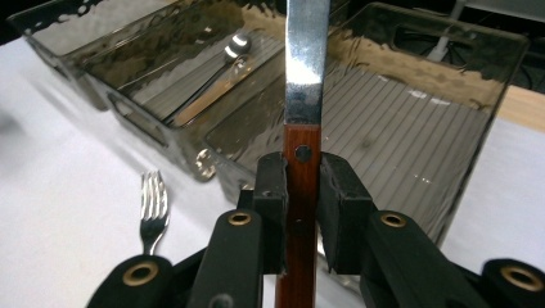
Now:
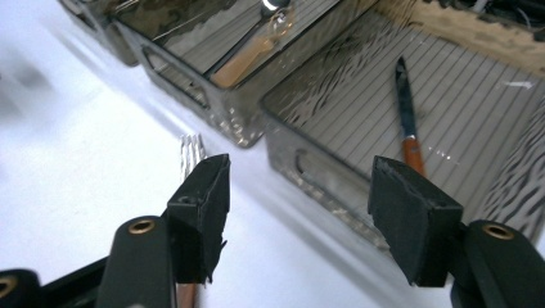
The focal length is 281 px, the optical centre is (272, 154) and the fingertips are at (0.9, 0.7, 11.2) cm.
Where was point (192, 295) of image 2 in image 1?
out of view
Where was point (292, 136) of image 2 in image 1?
[232, 168]
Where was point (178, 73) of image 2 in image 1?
[141, 116]
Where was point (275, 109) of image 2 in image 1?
[220, 144]
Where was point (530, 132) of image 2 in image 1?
[462, 156]
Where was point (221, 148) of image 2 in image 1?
[182, 182]
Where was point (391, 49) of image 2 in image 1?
[340, 87]
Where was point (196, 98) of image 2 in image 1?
[156, 137]
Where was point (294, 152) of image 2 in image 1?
[237, 182]
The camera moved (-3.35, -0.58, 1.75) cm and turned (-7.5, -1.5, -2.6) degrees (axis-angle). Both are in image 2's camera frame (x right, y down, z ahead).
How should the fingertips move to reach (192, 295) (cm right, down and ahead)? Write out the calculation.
Match in image 1: out of view, so can't triangulate
Depth ≈ 18.4 cm
Right of the camera ≈ -5.3 cm
Down from the camera ≈ 9.4 cm
From the fingertips = (right, down, depth) - fingertips = (-5.3, 9.4, 18.4) - (0.9, 0.7, 11.2) = (-6.2, 8.7, 7.2) cm
Would closing now pinch that exact spot? no
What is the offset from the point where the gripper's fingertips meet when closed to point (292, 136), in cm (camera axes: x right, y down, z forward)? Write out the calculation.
Match in image 1: (232, 168)
Lens distortion: small
With the camera's turn undone = (232, 168) rotated by (7.5, 1.5, 2.6) degrees = (240, 130)
Disparity in x = 240 - 292 = -52 px
Pixels from centre = 240 - 272 = -32 px
Depth = (focal length * move right - pixels from centre * move ahead) / disparity = (281 * (-3.35) - (-32) * 1.75) / (-52) = (-941.35 - (-56)) / (-52) = -885.35 / (-52) = 17.0 cm
Right of the camera = (x - centre x) * depth / focal length = (292 - 272) * 17.0 / 281 = 1.2 cm
Down from the camera = (y - centre y) * depth / focal length = (136 - 154) * 17.0 / 281 = -1.1 cm
From the fingertips = (right, down, depth) - fingertips = (1.2, -1.1, 17.0) - (0.9, 0.7, 11.2) = (0.3, -1.8, 5.8) cm
Would closing now pinch that exact spot? no
